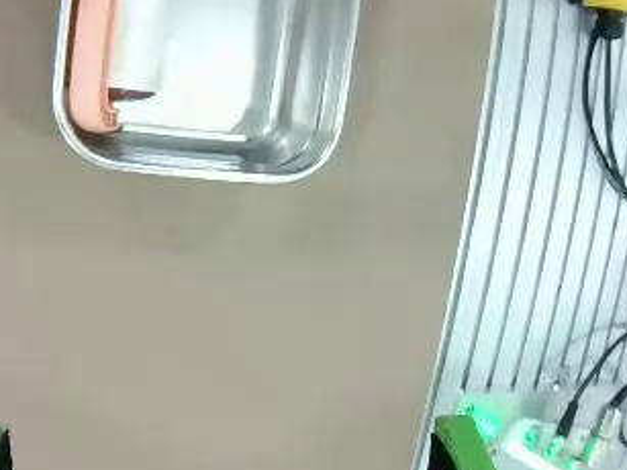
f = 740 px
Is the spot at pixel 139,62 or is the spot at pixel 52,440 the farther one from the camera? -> the spot at pixel 52,440
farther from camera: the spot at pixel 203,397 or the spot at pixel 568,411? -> the spot at pixel 568,411
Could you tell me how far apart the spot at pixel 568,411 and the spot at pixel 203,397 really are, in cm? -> 40.9 cm
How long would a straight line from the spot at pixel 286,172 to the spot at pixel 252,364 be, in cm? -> 12.6 cm
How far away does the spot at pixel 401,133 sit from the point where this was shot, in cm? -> 40.6 cm
